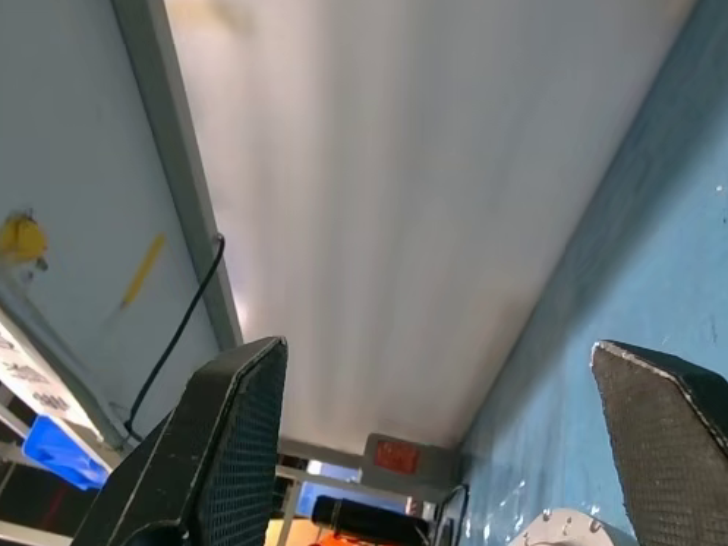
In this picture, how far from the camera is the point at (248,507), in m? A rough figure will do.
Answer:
0.08 m
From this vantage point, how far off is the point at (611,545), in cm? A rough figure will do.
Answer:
23 cm
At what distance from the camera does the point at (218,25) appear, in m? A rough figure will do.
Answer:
0.56 m
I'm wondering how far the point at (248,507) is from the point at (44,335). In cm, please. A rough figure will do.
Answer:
38 cm
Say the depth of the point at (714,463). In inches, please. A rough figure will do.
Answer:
3 in
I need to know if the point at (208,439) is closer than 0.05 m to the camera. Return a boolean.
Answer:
False
